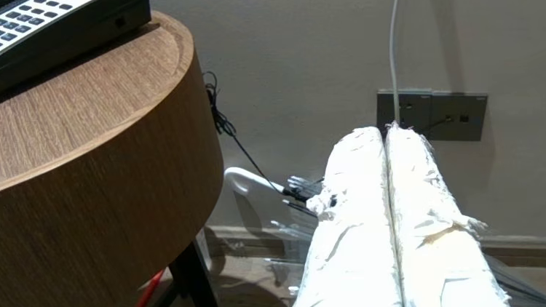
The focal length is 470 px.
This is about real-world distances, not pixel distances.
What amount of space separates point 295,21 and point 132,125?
1.217ft

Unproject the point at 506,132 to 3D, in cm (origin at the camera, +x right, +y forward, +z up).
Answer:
(38.3, 72.4, 3.6)

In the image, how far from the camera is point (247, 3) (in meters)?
0.684

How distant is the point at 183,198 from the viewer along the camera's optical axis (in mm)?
461

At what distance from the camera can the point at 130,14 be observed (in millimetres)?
535

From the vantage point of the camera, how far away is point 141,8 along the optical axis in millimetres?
542

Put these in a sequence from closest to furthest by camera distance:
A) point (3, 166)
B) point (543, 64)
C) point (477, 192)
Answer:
point (3, 166)
point (543, 64)
point (477, 192)

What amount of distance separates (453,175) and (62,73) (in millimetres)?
624

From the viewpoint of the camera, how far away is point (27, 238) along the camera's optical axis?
1.189ft

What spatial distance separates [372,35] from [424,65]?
9.2 cm

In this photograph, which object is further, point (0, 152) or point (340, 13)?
point (340, 13)

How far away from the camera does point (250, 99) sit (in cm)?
78.6

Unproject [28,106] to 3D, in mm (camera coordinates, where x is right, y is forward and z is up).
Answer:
(-211, 442, 40)

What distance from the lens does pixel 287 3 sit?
67.1 cm

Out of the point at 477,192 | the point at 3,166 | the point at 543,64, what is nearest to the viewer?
the point at 3,166

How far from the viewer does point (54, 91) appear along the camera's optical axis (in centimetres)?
46.0

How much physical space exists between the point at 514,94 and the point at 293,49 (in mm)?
347

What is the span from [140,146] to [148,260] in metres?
0.112

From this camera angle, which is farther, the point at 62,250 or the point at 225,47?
the point at 225,47

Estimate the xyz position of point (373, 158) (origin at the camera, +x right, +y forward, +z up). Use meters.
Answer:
(0.022, 0.100, -0.001)

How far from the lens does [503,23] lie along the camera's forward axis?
0.619m

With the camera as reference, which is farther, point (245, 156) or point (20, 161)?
point (245, 156)

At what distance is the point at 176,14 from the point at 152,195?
0.380m
